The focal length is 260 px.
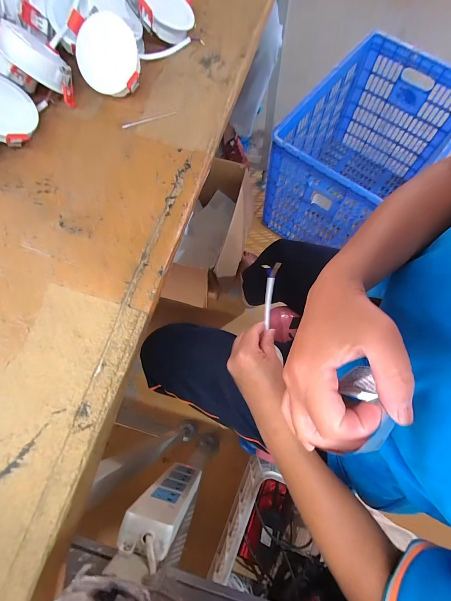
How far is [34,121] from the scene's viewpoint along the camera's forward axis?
0.34 metres

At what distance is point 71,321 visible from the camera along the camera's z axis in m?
0.26

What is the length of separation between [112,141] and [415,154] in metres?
1.41

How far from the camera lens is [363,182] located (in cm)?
129.2

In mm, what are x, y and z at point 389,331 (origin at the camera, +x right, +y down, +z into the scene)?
(98, 21, 145)

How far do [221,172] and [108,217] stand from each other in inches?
31.95

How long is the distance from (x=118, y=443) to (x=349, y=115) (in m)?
1.67

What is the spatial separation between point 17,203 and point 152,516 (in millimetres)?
373

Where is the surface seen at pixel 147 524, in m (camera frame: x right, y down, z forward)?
(-0.082, 0.243, 0.251)

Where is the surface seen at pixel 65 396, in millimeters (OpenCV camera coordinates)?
(-141, 89, 228)

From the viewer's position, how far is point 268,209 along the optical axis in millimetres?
1128

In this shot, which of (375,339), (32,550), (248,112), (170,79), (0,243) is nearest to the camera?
(375,339)

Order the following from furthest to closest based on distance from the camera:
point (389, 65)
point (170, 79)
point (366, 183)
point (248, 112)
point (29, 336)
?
point (366, 183), point (389, 65), point (248, 112), point (170, 79), point (29, 336)

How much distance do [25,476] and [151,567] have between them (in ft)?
0.49

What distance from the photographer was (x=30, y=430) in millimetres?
218

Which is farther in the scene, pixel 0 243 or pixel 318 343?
pixel 0 243

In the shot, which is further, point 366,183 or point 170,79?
point 366,183

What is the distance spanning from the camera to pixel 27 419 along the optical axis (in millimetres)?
222

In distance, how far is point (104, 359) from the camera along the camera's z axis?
0.781ft

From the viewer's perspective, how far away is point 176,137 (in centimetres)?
33.9

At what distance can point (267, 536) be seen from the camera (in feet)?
1.98

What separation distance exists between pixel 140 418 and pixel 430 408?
2.800 feet
